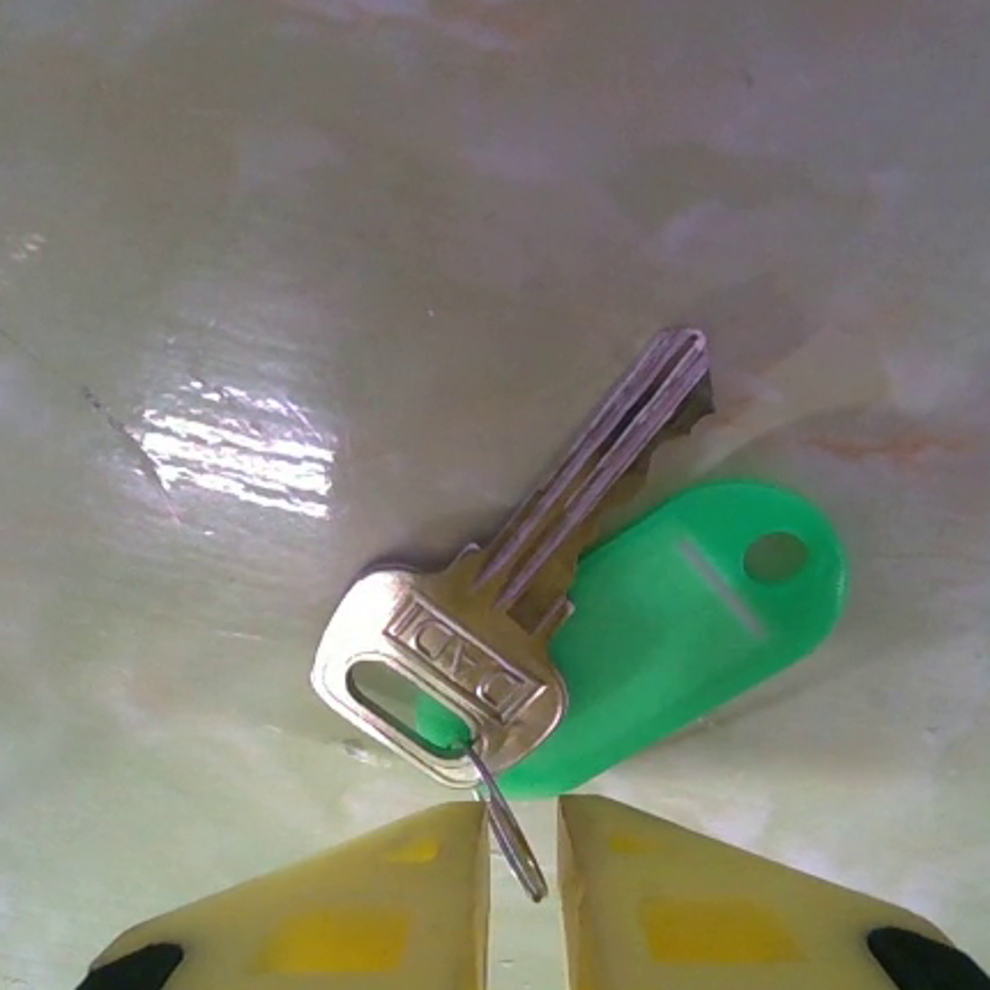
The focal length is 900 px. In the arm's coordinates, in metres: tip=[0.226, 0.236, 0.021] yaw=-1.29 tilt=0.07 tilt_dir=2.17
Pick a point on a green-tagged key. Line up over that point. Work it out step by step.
Green-tagged key: pixel (721, 585)
Going straight down, the gripper lands at: (526, 784)
Gap right in the image ≈ 0.019 m
Gap up in the image ≈ 0.027 m
Image right, in the arm's axes = (cos(yaw), sin(yaw)) = (cos(-1.29), sin(-1.29)) = (0.277, -0.961)
Image up, in the arm's axes = (-sin(yaw), cos(yaw)) = (0.961, 0.277)
Move = gap right * image right + gap up * image up = 0.019 * (0.277, -0.961) + 0.027 * (0.961, 0.277) = (0.031, -0.011) m
New position = tip + move = (0.226, 0.236) + (0.031, -0.011) = (0.257, 0.225) m
Length of the move = sqrt(0.031^2 + (-0.011)^2) = 0.033 m
Lined up already (within 0.02 m)? 0.033 >= 0.02, so no
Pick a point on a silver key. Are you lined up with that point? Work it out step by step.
Silver key: pixel (466, 631)
Going straight down, the gripper lands at: (526, 784)
Gap right in the image ≈ -0.006 m
Gap up in the image ≈ 0.023 m
Image right, in the arm's axes = (cos(yaw), sin(yaw)) = (cos(-1.29), sin(-1.29)) = (0.277, -0.961)
Image up, in the arm's axes = (-sin(yaw), cos(yaw)) = (0.961, 0.277)
Move = gap right * image right + gap up * image up = -0.006 * (0.277, -0.961) + 0.023 * (0.961, 0.277) = (0.020, 0.012) m
New position = tip + move = (0.226, 0.236) + (0.020, 0.012) = (0.246, 0.248) m
Length of the move = sqrt(0.020^2 + 0.012^2) = 0.023 m
Lined up (within 0.02 m)? 0.023 >= 0.02, so no
